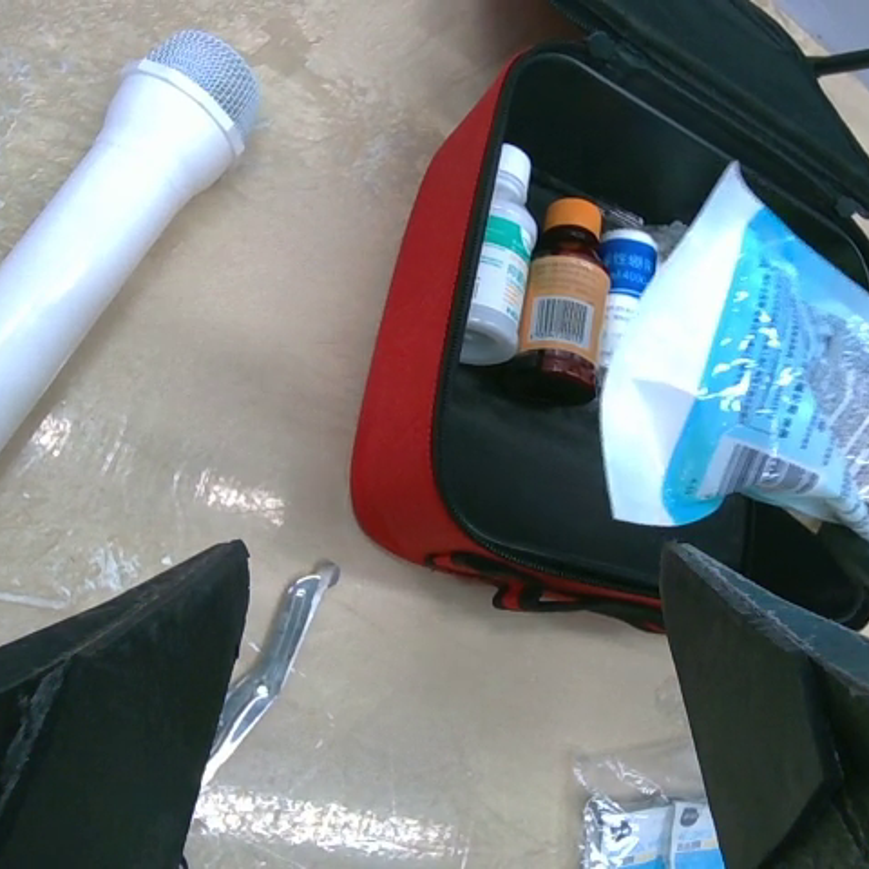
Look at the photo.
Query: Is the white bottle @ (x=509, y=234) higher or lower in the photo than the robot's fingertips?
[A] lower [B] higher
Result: B
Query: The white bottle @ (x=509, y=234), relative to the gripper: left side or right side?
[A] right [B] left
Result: A
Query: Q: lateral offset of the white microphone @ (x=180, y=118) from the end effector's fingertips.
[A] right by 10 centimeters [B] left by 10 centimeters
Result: B
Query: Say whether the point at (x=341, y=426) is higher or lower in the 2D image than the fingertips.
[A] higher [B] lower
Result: A
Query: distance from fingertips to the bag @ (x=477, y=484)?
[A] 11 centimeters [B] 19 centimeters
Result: B
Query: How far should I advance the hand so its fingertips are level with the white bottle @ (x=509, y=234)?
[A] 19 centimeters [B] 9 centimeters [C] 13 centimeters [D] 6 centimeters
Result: A
